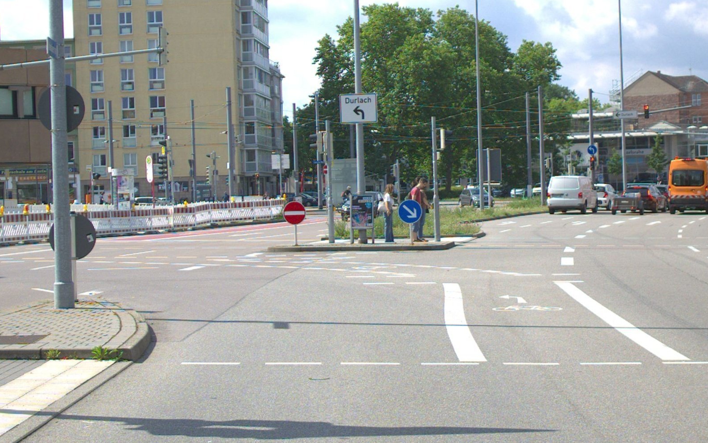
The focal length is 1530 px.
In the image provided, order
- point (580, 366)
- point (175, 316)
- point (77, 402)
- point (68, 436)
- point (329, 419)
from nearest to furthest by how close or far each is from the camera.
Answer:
point (68, 436) < point (329, 419) < point (77, 402) < point (580, 366) < point (175, 316)

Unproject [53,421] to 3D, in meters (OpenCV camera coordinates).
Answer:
(-2.02, 1.33, 10.24)

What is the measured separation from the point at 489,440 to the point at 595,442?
0.65 m

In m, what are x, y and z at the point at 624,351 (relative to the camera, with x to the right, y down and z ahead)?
(2.60, 1.24, 14.75)

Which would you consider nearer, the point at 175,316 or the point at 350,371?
the point at 350,371

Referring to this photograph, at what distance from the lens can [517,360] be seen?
14.1 m

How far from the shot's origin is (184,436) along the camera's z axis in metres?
9.78

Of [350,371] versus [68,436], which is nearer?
[68,436]

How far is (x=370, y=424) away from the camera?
1019 cm

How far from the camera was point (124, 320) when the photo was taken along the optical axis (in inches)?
661

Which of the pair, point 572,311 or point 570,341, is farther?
point 572,311

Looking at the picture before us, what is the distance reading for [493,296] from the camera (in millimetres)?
22091

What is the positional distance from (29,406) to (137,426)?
1.19 m

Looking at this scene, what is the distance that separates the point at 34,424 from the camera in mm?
10072

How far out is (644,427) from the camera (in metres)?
10.1

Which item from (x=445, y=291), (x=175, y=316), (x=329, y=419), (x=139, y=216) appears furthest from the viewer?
(x=139, y=216)

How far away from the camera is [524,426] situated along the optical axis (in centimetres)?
1015

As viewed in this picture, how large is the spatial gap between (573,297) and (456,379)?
30.5ft

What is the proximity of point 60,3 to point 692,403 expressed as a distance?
10.4 metres

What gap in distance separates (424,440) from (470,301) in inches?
454

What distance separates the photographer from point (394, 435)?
9.74 metres

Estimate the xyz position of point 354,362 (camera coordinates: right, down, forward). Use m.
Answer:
(0.01, 1.27, 13.90)

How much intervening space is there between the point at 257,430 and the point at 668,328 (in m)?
8.32
